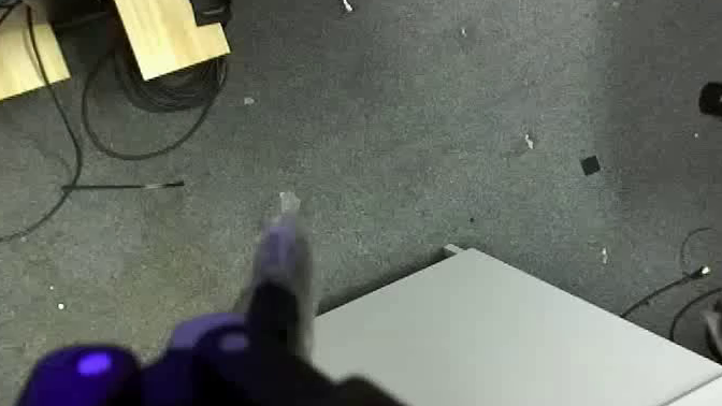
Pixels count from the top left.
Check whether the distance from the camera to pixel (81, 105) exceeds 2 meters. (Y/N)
N
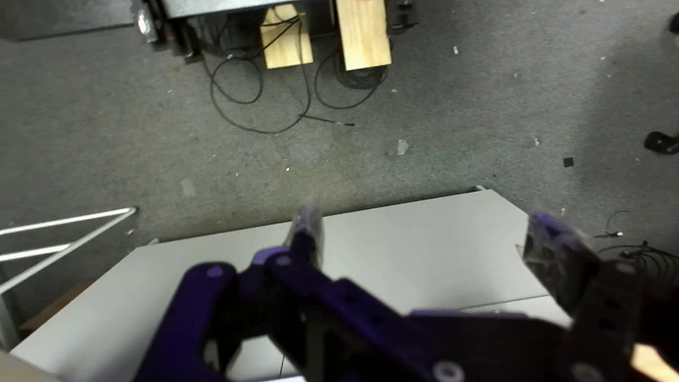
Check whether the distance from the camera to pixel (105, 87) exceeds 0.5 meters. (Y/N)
Y
